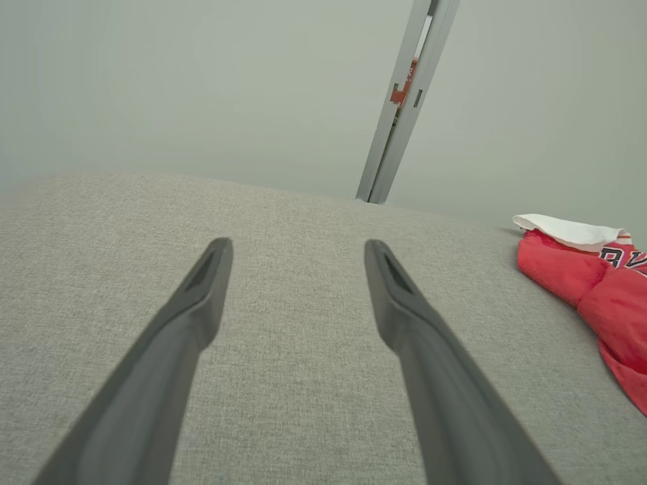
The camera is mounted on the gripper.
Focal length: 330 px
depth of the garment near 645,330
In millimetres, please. In this image, the depth of the garment near 645,330 is roughly 287 mm.
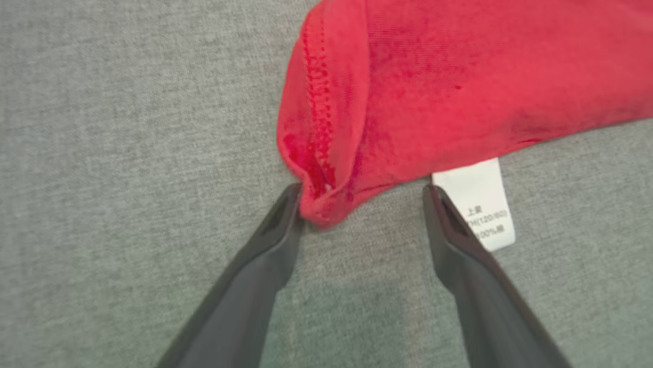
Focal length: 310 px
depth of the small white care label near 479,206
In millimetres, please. In this image, the depth of the small white care label near 479,206 is roughly 106 mm.
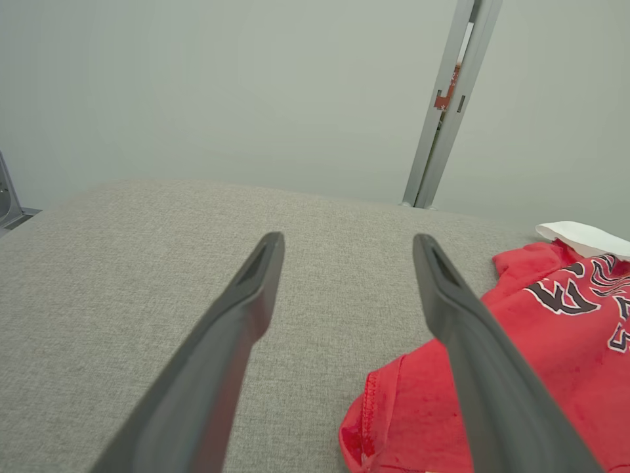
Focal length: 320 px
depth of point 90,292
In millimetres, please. In this image, the depth of point 90,292 is roughly 256 mm.
